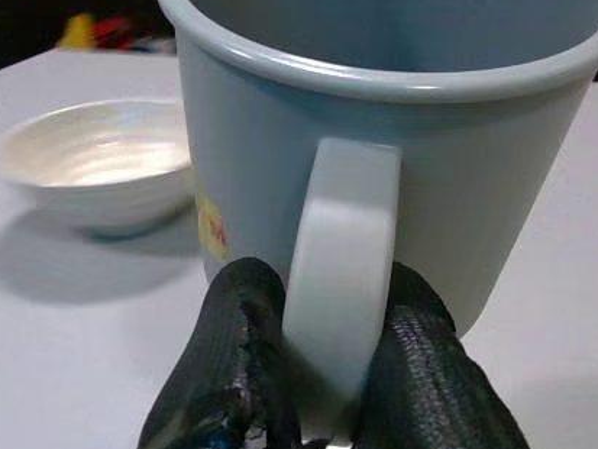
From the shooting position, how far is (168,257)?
37.9 cm

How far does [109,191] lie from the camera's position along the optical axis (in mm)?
329

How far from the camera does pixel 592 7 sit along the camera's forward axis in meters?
0.106

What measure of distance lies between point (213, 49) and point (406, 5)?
0.241 ft

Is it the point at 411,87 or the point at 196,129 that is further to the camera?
the point at 196,129

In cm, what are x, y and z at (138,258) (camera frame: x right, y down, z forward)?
(-10.5, 2.2, 37.8)

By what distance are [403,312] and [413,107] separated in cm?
2.8

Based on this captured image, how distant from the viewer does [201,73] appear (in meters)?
0.098

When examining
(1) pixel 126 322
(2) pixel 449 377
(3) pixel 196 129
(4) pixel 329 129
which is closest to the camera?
(2) pixel 449 377

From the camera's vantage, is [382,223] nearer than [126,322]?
Yes

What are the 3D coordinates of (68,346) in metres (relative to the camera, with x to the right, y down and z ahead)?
(-0.125, 0.066, 0.310)

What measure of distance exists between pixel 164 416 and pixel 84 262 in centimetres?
33.7

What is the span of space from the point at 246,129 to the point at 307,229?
0.099ft

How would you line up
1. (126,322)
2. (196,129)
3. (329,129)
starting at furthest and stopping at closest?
1. (126,322)
2. (196,129)
3. (329,129)

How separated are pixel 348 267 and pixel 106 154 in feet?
1.301

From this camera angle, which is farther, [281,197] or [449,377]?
[281,197]

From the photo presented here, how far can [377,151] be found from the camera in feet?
0.279

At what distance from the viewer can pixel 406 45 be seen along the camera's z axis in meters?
0.152

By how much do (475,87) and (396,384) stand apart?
4.1cm

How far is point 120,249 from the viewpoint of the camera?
38.6 cm

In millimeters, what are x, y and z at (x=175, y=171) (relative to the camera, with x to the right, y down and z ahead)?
(-73, -31, 343)

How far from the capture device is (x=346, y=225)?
0.237 feet

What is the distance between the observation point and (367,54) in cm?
15.7
